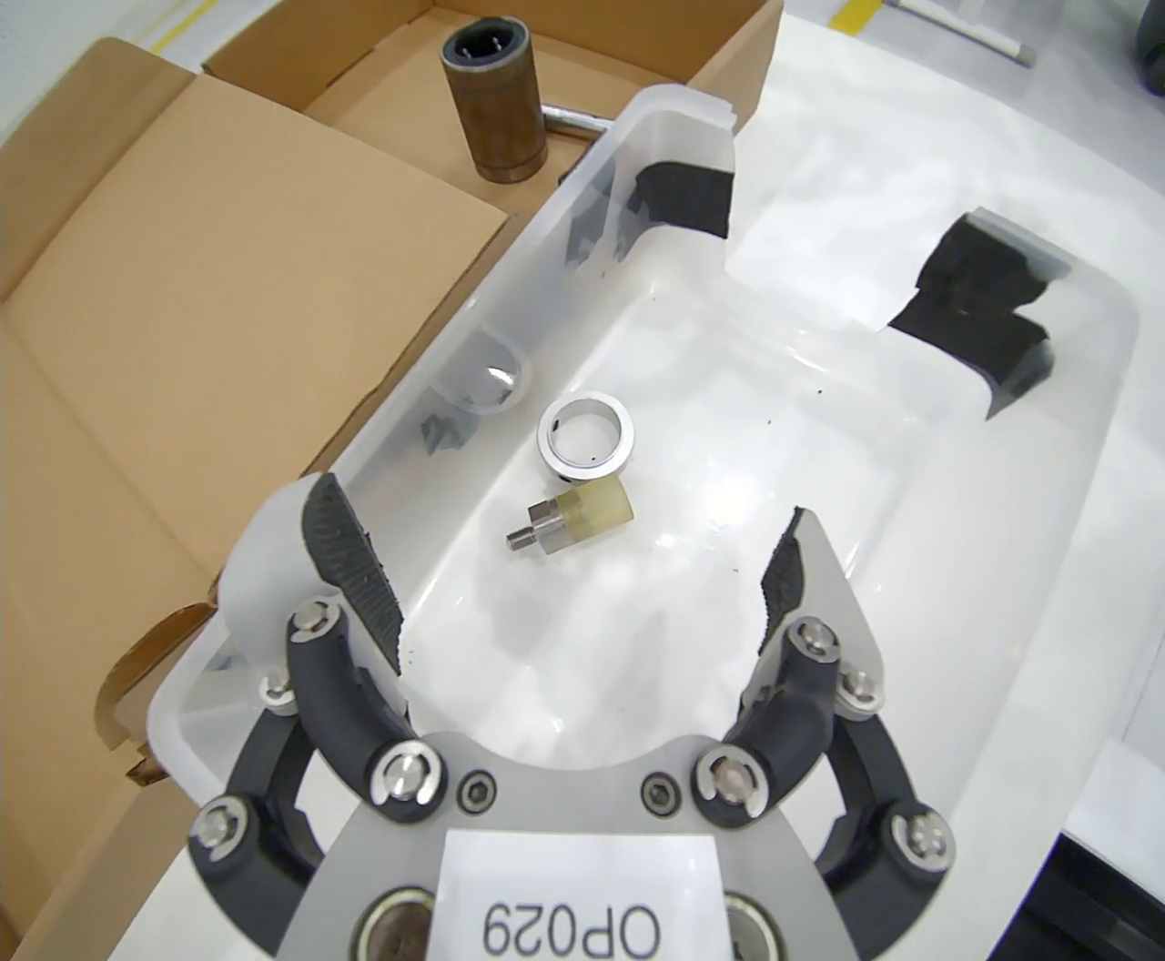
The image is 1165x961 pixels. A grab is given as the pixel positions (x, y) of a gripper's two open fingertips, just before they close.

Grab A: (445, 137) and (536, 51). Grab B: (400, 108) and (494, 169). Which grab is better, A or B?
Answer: A

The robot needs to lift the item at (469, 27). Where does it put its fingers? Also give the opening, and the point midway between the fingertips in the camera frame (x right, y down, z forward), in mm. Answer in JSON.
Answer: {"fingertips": [[438, 111], [555, 83]], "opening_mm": 73, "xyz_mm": [-41, -237, 252]}

